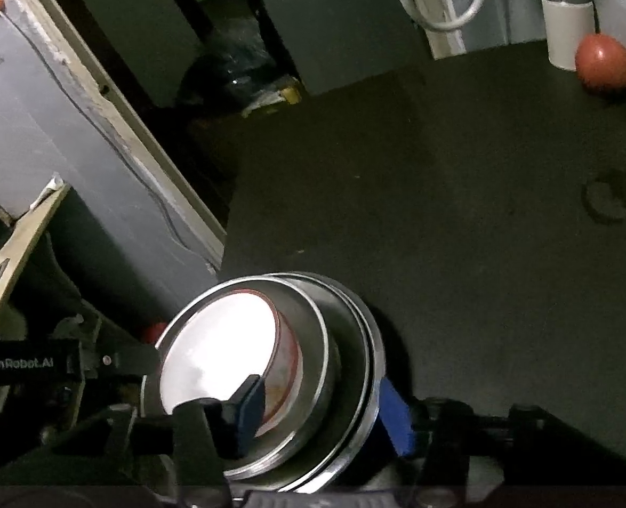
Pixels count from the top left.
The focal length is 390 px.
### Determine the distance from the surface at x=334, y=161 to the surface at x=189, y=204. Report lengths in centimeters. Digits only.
69.8

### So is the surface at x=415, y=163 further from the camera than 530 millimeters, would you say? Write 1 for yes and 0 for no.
0

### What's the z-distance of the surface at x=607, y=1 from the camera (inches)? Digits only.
11.4

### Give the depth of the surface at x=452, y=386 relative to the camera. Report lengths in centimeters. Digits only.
22.0

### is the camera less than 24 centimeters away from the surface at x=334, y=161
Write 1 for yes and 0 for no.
0

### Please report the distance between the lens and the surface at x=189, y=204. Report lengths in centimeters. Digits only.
102.8

